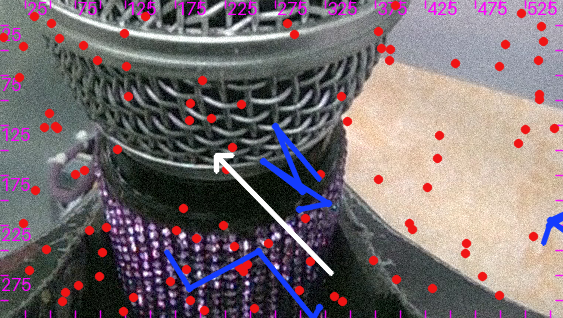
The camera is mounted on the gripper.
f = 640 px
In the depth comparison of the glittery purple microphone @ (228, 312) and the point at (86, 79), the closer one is the point at (86, 79).
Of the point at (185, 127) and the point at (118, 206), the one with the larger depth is the point at (118, 206).
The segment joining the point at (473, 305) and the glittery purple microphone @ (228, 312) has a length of 43 millimetres.
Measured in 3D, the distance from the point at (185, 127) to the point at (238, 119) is 7 millimetres.
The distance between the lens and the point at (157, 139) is 81 millimetres.
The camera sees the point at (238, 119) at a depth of 77 millimetres.
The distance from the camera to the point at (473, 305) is 81 millimetres.
